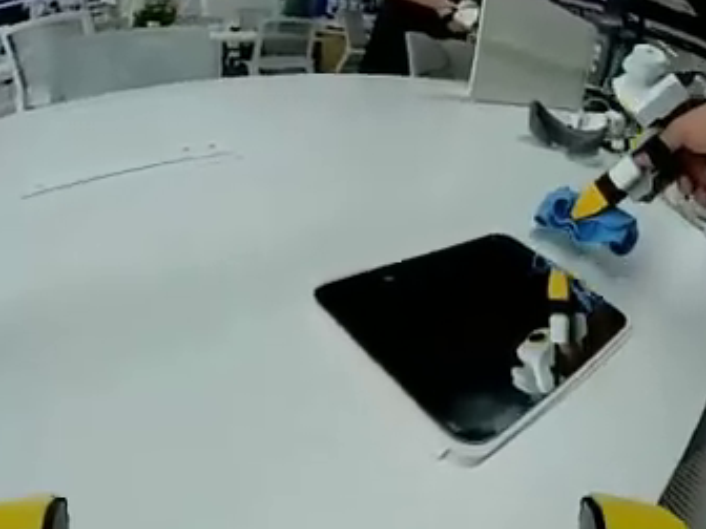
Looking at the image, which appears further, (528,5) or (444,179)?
(528,5)

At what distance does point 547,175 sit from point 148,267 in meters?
0.629

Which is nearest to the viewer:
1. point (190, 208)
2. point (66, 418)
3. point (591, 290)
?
point (66, 418)

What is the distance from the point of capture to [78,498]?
168 millimetres

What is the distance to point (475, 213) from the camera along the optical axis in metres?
0.503

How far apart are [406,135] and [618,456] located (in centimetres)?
63.9

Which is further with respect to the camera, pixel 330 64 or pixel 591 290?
pixel 330 64

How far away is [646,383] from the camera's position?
11.55 inches

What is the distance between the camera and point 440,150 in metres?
0.711

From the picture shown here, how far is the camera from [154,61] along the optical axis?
1.098 metres

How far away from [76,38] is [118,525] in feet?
5.043

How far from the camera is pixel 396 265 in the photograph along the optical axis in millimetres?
373

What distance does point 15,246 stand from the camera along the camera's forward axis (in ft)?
1.166

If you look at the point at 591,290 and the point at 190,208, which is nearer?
the point at 591,290

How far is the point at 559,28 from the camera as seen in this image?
1.210m

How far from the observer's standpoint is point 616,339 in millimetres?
326

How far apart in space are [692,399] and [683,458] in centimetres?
6.8

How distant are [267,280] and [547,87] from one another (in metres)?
1.374

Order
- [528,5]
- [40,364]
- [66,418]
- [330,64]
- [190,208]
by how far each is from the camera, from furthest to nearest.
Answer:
1. [330,64]
2. [528,5]
3. [190,208]
4. [40,364]
5. [66,418]

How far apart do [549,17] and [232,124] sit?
3.561ft

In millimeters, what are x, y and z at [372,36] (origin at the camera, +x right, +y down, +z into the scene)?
(98, -963, 1705)

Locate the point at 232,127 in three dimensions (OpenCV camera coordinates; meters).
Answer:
(-0.199, -0.238, 0.714)

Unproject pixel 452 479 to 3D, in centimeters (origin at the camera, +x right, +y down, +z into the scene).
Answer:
(5.5, 11.1, 21.1)
